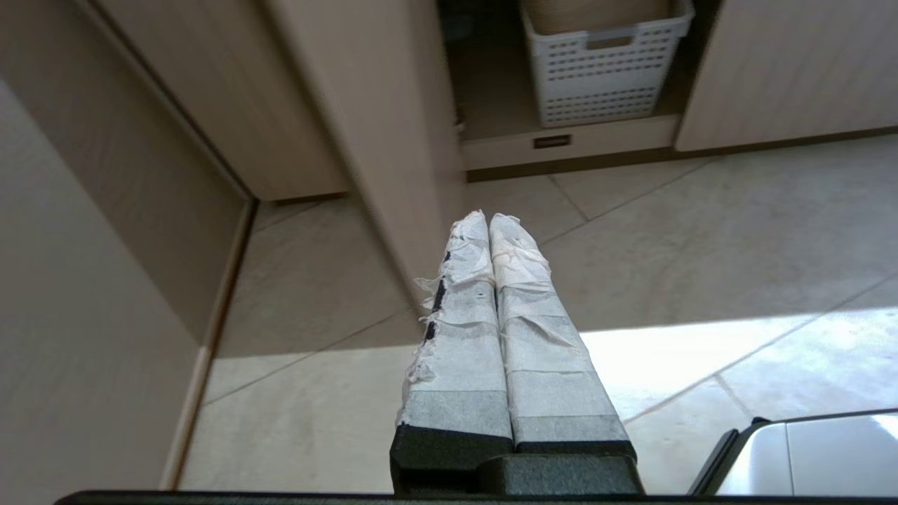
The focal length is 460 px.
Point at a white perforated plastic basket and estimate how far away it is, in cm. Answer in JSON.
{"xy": [600, 85], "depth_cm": 83.0}
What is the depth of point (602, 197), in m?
0.898
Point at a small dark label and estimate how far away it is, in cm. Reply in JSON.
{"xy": [556, 141], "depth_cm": 86.8}
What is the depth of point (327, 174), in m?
0.909
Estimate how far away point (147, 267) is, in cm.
71.1
